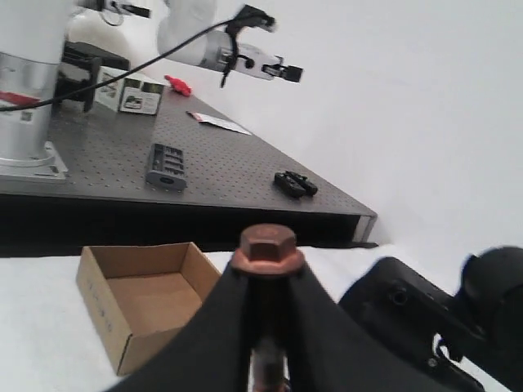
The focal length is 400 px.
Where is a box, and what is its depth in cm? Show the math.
Position in the image: (140, 303)
Edges: (90, 318), (211, 263)
Size in pixels = sqrt((211 - 90)**2 + (318 - 263)**2) = 133 px
True size ~ 15.8 cm
Distance from the camera = focal length * true size / size in pixels = 400 * 15.8 / 133 = 47.5 cm
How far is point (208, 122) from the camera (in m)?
1.32
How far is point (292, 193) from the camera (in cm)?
90.4
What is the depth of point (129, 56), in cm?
199.3
